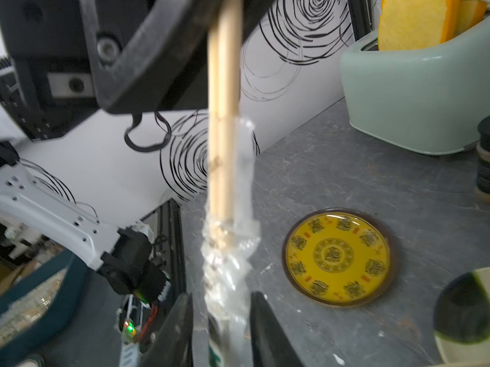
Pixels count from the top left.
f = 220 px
- the yellow plate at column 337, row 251 left-right relation to gripper: Right.
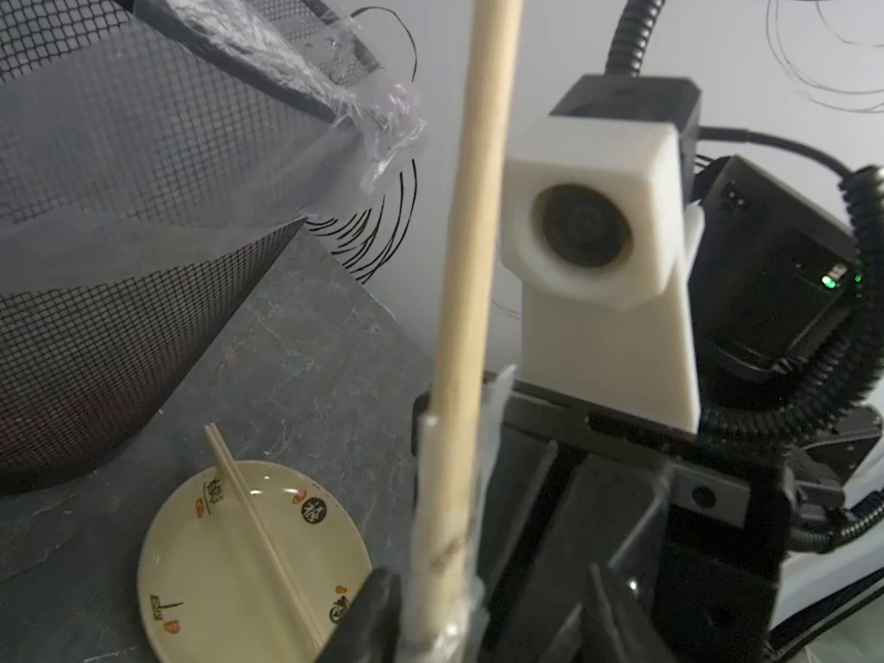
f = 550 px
- the small plate at column 225, row 640 left-right relation to gripper: Left.
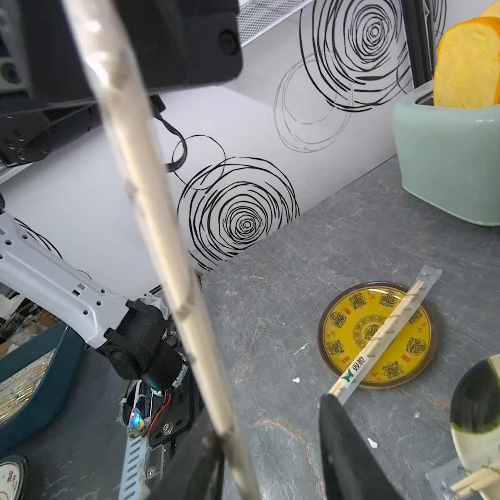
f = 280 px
- the yellow patterned round plate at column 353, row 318 left-right relation to gripper: Right.
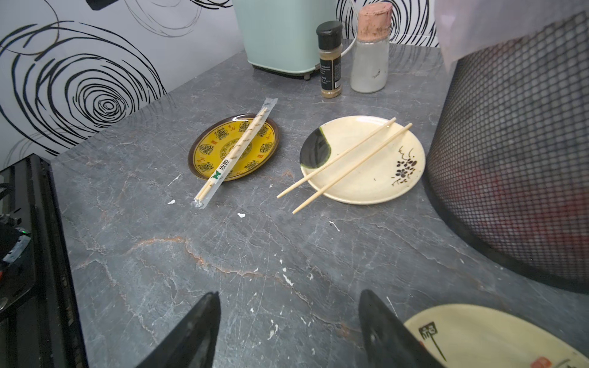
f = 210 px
- the yellow plate at column 215, row 142 left-right relation to gripper: Left.
